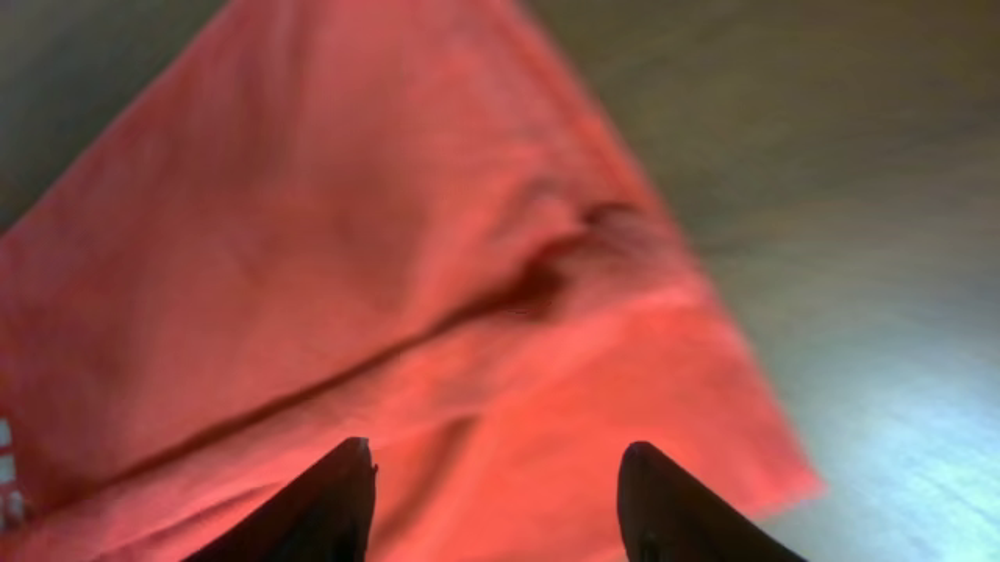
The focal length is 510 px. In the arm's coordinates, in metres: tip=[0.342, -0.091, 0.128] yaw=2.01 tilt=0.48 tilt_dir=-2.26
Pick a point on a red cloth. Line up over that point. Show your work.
Red cloth: pixel (352, 248)
Spot straight below the gripper: (560, 359)
Offset right in the image ≈ -0.101 m
Offset up in the image ≈ 0.050 m
Image right, in the arm's axes = (cos(yaw), sin(yaw)) = (cos(2.01), sin(2.01)) = (-0.425, 0.905)
Image up, in the arm's axes = (-sin(yaw), cos(yaw)) = (-0.905, -0.425)
Move = offset right * image right + offset up * image up = -0.101 * (-0.425, 0.905) + 0.050 * (-0.905, -0.425) = (-0.002, -0.113) m
New position = tip + move = (0.342, -0.091) + (-0.002, -0.113) = (0.340, -0.204) m
Distance to move = sqrt((-0.002)^2 + (-0.113)^2) = 0.113 m
Lined up already (within 0.02 m)? 0.113 >= 0.02, so no
